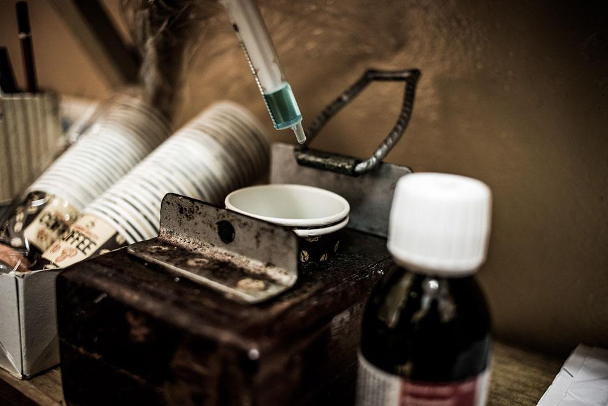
> The curved metal handle located at <340, 103> — how long is it? Round it.
7 cm
> Out of the curved metal handle located at <340, 103> and the white bottle cap located at <440, 224>, which is closer in?
the white bottle cap
> Give me the range from the camera to the rusted metal plate located at <222, 249>. Round it.
38 cm
